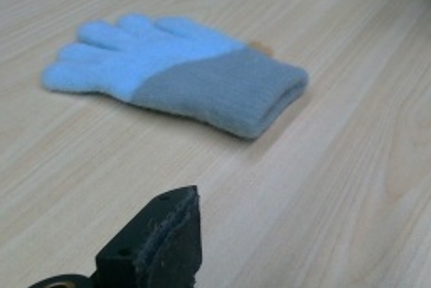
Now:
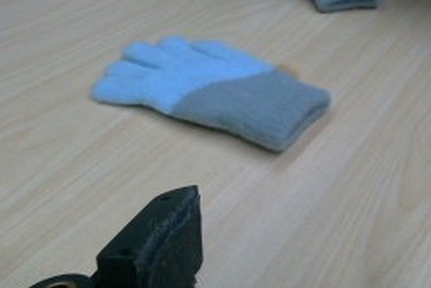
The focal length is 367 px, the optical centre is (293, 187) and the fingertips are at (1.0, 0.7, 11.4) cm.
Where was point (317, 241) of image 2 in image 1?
[295, 238]
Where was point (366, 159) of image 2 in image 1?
[348, 143]
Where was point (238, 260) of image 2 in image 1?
[208, 262]
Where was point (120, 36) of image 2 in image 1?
[75, 15]
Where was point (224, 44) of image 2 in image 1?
[191, 21]
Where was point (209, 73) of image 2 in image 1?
[173, 53]
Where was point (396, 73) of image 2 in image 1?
[380, 46]
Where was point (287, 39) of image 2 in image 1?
[260, 13]
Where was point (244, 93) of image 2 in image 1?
[212, 75]
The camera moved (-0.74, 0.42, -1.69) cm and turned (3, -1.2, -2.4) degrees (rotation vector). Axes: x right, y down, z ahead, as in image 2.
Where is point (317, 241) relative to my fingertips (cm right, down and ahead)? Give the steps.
Match in image 1: (295, 238)
Lens distortion: small
Without the rotation = (295, 238) rotated by (-3, 1.2, 2.4) degrees = (300, 258)
Shift in x = 300 − 317 = -17 px
Pixels from centre = 300 − 293 = 7 px
Depth = (focal length × move right − pixels from centre × move ahead) / shift = (367 × (-0.74) − 7 × (-1.69)) / (-17) = (-271.58 − (-11.83)) / (-17) = -259.75 / (-17) = 15.3 cm
Right of the camera = (x − centre x) × depth / focal length = (317 − 293) × 15.3 / 367 = 1.0 cm
Down from the camera = (y − centre y) × depth / focal length = (241 − 187) × 15.3 / 367 = 2.3 cm
Offset = (right, down, depth) − fingertips = (1.0, 2.3, 15.3) − (1.0, 0.7, 11.4) = (0.0, 1.6, 3.9) cm
Would the fingertips close on that exact spot? no
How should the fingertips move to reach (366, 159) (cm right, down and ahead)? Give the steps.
Match in image 1: (348, 143)
Lens distortion: small
Without the rotation = (348, 143) rotated by (-3, 1.2, 2.4) degrees = (357, 165)
Shift in x = 357 − 366 = -9 px, too small to triangulate
Depth ≈ 19.5 cm
Right of the camera = (x − centre x) × depth / focal length = (366 − 293) × 19.5 / 367 = 3.9 cm
Down from the camera = (y − centre y) × depth / focal length = (159 − 187) × 19.5 / 367 = -1.5 cm
Offset = (right, down, depth) − fingertips = (3.9, -1.5, 19.5) − (1.0, 0.7, 11.4) = (2.9, -2.2, 8.1) cm
Would the fingertips close on that exact spot? no
